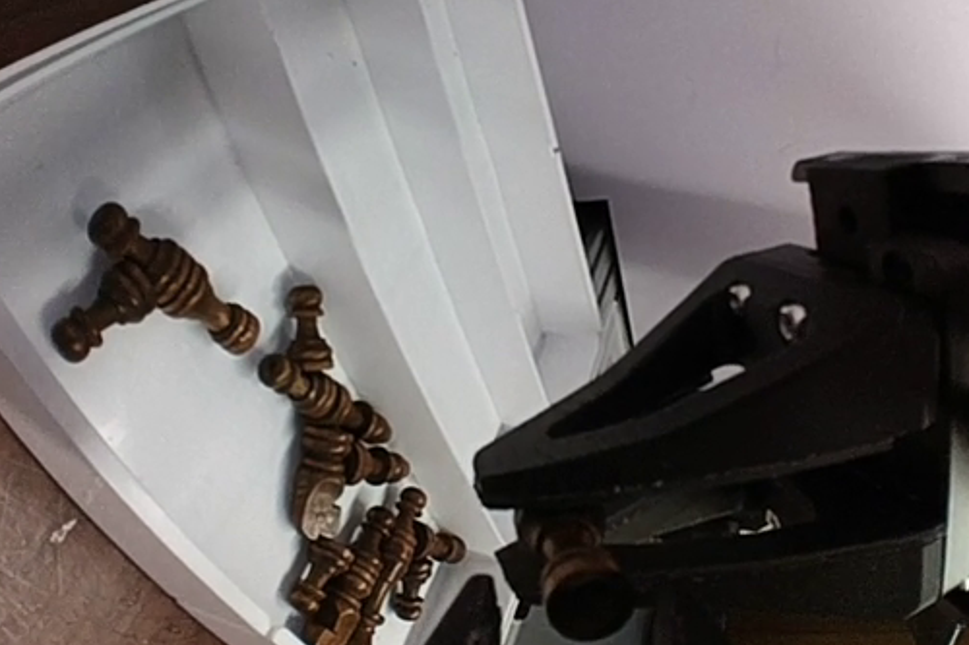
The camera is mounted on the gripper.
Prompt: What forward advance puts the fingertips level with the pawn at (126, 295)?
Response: approx. 50 millimetres

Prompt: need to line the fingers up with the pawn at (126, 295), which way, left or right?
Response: left

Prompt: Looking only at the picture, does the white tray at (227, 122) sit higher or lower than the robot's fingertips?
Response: higher

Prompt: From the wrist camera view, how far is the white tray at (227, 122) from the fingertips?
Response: approx. 162 millimetres

